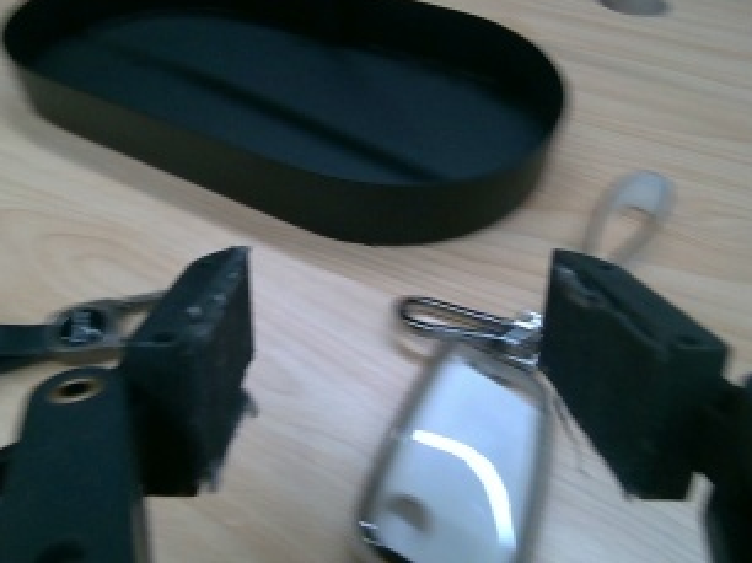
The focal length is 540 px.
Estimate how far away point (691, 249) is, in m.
0.21
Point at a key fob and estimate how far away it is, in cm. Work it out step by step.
Location: (453, 492)
Edge pixels: (383, 445), (543, 475)
Span in the image = √((543 - 383)² + (475 - 445)²) = 163 px
Actual span ≈ 4.2 cm
Distance from the camera = focal length · actual span / span in the image = 540 · 4.2 / 163 = 13.9 cm
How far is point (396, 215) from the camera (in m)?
0.19
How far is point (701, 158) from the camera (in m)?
0.25
